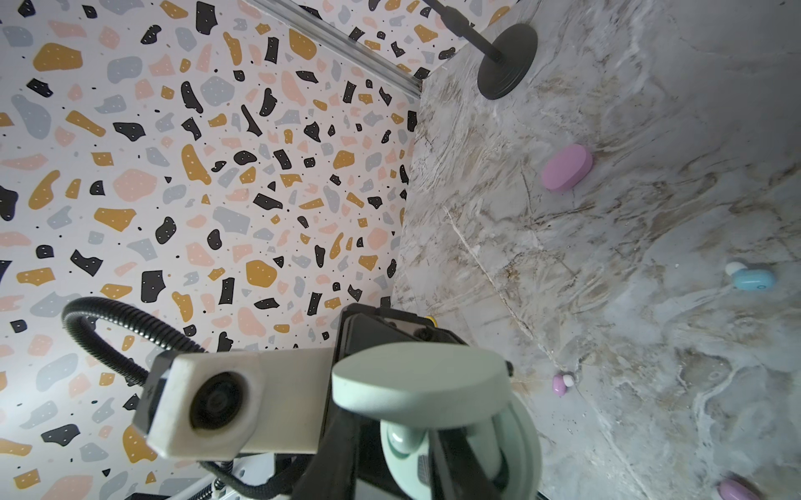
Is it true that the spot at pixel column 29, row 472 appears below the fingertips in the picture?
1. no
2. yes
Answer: 2
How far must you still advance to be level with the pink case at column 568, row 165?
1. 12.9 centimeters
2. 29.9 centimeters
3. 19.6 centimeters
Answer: 2
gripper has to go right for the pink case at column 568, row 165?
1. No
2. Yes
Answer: 2
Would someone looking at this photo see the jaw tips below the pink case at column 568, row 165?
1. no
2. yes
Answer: 2
